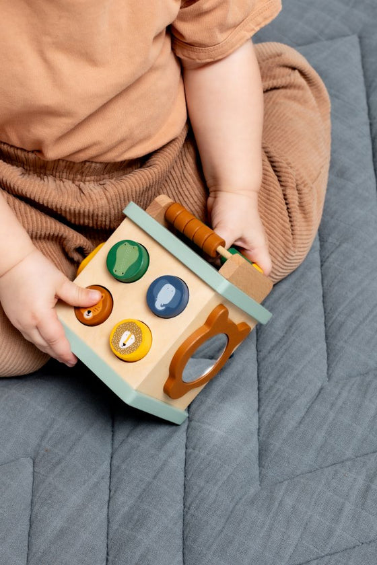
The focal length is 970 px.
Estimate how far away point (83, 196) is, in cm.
82.3
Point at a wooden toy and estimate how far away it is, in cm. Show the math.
Pixel: (163, 309)
Opposite edges: (129, 403), (196, 220)
Span in the image = sqrt((196 - 129)**2 + (403 - 220)**2) = 195 px
Real span ~ 15.5 cm
Distance = focal length * real span / span in the image = 970 * 15.5 / 195 = 77.1 cm
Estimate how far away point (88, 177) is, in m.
0.83
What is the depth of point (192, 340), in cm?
75.0
